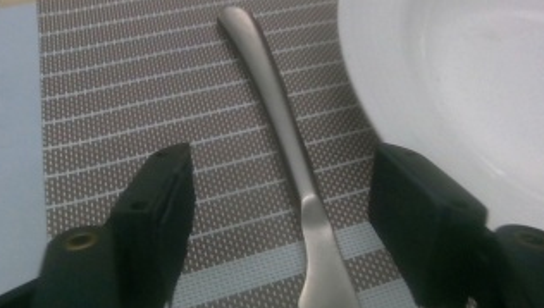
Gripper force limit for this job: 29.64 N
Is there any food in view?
No, no food is visible.
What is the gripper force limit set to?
29.64 N
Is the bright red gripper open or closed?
It's open, but it's black, not red.
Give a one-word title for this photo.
Tableware
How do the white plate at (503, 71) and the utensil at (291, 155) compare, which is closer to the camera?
the utensil
